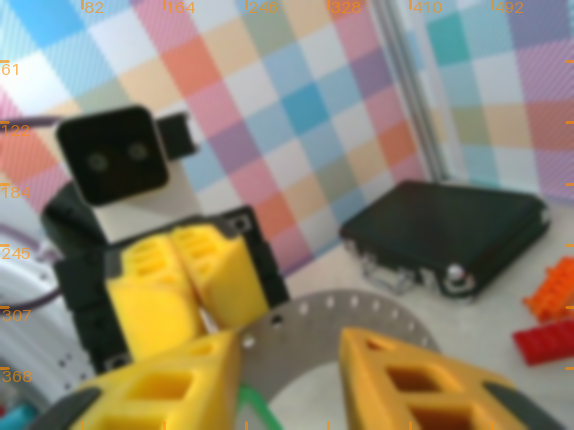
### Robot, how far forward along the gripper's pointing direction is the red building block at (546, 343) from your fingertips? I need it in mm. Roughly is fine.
211 mm

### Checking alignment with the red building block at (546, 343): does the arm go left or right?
right

